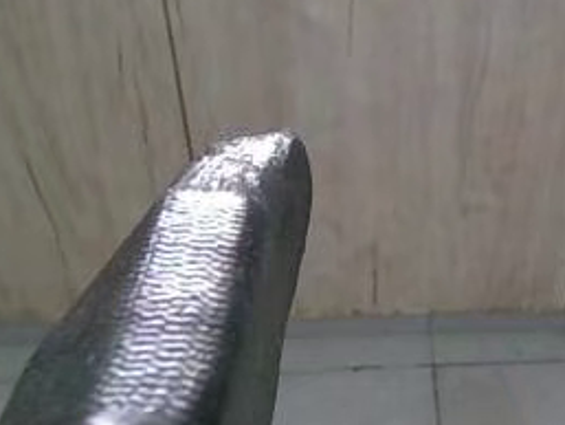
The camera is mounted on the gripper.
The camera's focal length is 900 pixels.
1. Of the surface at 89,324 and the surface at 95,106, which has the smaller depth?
the surface at 89,324
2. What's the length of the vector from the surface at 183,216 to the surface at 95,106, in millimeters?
774 mm
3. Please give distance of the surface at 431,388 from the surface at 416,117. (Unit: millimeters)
336 mm
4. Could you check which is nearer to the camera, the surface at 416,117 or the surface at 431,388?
the surface at 416,117
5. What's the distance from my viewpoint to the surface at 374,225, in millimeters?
924 mm
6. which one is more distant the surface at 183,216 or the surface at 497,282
the surface at 497,282
